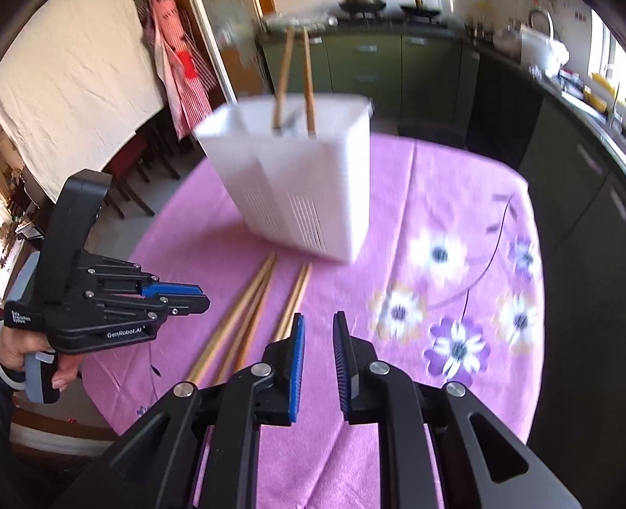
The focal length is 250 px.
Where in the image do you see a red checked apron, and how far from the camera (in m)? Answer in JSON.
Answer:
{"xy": [183, 66], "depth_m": 0.790}

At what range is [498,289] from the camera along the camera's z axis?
0.720 ft

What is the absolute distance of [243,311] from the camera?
26.1cm

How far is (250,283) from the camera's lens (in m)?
0.278

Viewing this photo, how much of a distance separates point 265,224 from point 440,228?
0.677ft

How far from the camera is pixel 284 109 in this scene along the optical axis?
19.0cm

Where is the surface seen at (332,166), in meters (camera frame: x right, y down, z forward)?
(0.012, -0.058, 0.157)

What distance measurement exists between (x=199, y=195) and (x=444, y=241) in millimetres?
379

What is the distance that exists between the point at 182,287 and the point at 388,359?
0.658 ft

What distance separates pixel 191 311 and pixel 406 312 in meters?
0.201

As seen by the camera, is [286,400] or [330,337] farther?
[330,337]

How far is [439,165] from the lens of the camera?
1.101ft

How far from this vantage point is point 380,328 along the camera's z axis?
227 mm

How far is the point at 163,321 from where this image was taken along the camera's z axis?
6.37 inches

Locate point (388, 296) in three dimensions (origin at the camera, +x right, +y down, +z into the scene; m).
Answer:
(0.076, 0.042, 0.243)

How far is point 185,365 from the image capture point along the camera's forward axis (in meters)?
0.235

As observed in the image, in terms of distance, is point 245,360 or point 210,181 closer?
point 245,360

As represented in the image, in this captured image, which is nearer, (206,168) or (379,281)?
(379,281)
